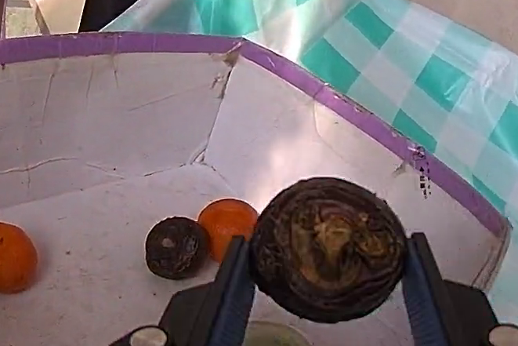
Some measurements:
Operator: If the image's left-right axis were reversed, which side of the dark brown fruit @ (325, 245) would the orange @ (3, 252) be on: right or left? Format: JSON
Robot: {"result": "right"}
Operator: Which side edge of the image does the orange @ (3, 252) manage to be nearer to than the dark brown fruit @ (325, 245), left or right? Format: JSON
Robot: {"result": "left"}
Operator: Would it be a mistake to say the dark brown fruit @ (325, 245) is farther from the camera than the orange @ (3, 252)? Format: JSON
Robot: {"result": "yes"}
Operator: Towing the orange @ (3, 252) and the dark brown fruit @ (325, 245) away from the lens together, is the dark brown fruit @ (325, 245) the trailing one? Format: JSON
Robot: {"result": "yes"}
